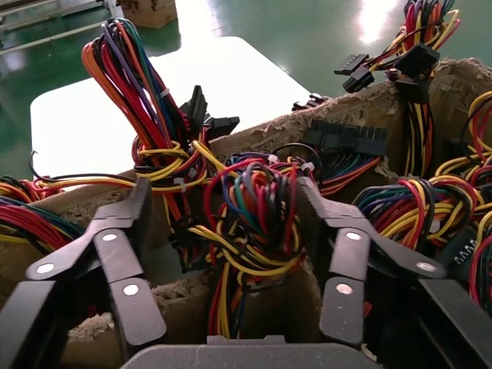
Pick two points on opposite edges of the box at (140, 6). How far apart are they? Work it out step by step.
True size ≈ 42.4 cm
Edges: (121, 6), (175, 6)
Size in the image = 175 - 121 = 54 px
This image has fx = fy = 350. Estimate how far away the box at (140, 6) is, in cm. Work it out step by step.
Depth = focal length × true size / size in the image = 350 × 42.4 / 54 = 274.8 cm
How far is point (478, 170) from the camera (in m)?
0.19
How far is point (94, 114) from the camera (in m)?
0.77
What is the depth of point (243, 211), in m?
0.15
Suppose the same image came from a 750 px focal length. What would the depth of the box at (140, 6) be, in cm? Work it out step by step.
Depth = focal length × true size / size in the image = 750 × 42.4 / 54 = 588.9 cm
